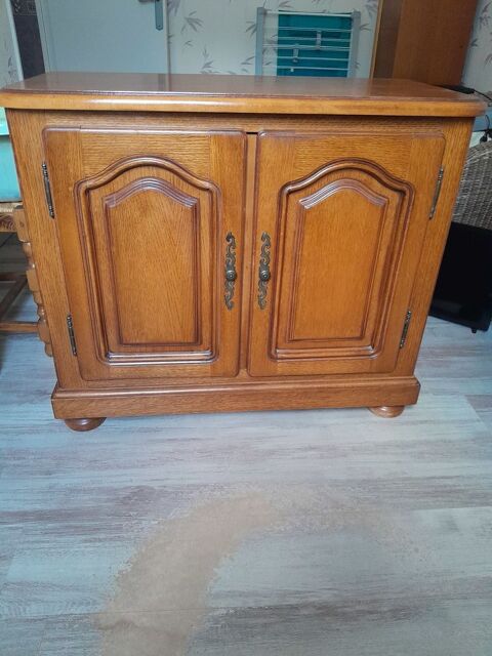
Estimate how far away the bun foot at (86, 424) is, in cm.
130.2
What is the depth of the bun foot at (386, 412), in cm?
138.5
